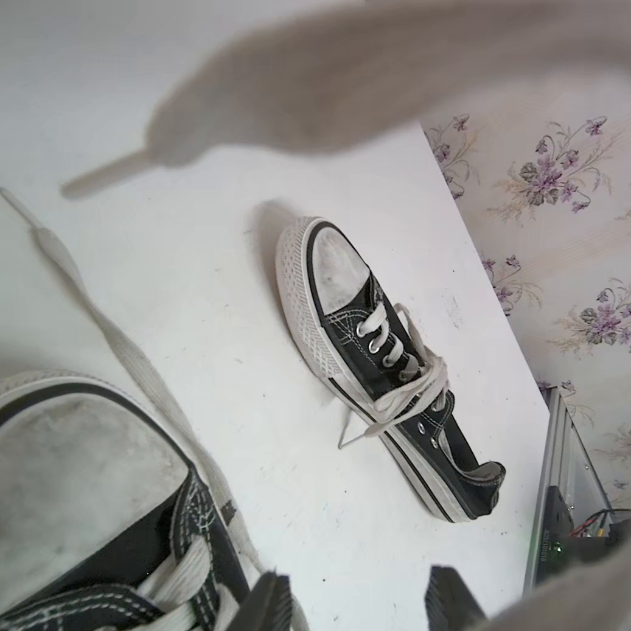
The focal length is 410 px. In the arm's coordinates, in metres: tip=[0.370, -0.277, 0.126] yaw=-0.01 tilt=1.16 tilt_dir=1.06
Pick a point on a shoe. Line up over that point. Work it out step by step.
Shoe: pixel (359, 344)
Going straight down, the gripper lands at: (205, 584)
Error right in the picture ~ 0.091 m
Error up in the picture ~ 0.126 m
Picture right, in the arm's axes = (cos(yaw), sin(yaw)) = (cos(-0.01), sin(-0.01)) = (1.000, -0.010)
Picture up, in the arm's axes = (-sin(yaw), cos(yaw)) = (0.010, 1.000)
Move = error right * picture right + error up * picture up = 0.091 * (1.000, -0.010) + 0.126 * (0.010, 1.000) = (0.092, 0.125) m
Goal = tip + move = (0.370, -0.277) + (0.092, 0.125) = (0.462, -0.152) m
Distance to move = sqrt(0.092**2 + 0.125**2) = 0.155 m
Already lined up (within 0.02 m)? 0.155 >= 0.02, so no
